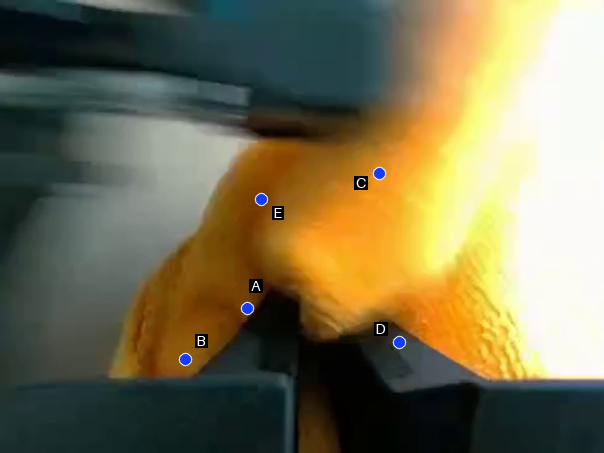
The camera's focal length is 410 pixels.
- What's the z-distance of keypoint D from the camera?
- 7.1 centimeters.
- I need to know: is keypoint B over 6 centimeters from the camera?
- Yes.
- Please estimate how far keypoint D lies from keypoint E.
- 4.0 centimeters.
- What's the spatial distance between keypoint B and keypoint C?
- 5.8 centimeters.
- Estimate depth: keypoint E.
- 8.8 centimeters.
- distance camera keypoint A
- 8.7 centimeters.
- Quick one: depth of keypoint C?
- 8.7 centimeters.
